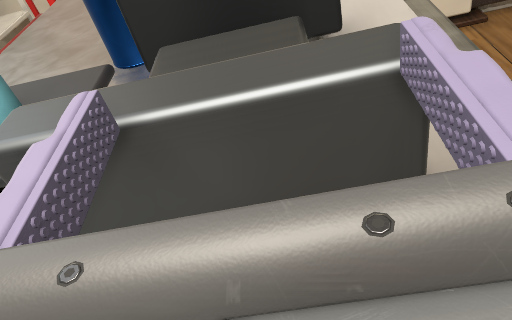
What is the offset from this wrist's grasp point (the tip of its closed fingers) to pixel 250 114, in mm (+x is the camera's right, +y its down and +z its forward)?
(1, 11, 16)

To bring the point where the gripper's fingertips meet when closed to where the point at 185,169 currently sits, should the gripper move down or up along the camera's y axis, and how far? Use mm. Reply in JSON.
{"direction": "down", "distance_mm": 34}

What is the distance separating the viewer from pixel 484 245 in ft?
0.17

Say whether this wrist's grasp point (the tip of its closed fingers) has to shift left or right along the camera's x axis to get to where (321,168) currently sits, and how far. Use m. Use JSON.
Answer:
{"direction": "right", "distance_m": 0.034}

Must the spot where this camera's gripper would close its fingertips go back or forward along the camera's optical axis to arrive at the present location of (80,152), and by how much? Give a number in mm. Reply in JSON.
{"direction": "back", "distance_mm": 19}

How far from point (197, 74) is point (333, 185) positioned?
0.08 meters

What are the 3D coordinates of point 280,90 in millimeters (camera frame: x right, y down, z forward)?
(10, -28, 161)

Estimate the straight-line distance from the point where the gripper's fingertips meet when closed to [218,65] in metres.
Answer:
0.04

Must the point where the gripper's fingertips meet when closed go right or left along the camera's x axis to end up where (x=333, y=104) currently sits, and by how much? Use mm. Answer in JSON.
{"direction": "right", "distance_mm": 35}

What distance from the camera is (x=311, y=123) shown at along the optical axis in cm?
16.9

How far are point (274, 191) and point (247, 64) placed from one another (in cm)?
6.2

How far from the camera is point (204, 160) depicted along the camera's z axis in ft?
0.59

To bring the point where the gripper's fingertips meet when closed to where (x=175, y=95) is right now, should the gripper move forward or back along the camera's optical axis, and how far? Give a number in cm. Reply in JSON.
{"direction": "forward", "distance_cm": 2.4}

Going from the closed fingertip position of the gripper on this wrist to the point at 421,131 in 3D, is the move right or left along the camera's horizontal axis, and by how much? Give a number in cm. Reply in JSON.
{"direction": "right", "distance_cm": 7.5}

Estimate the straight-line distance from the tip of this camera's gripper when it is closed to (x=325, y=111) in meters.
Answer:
0.04

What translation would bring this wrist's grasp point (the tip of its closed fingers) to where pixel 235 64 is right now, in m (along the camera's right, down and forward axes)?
(-0.006, -0.014, 0.033)

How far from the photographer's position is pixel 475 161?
0.09m

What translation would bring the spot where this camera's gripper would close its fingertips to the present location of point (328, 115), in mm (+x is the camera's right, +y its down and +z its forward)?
(33, 11, 17)

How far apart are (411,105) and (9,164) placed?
17.8 centimetres

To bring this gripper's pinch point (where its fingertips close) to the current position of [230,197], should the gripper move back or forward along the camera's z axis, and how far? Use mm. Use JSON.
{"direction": "forward", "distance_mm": 47}
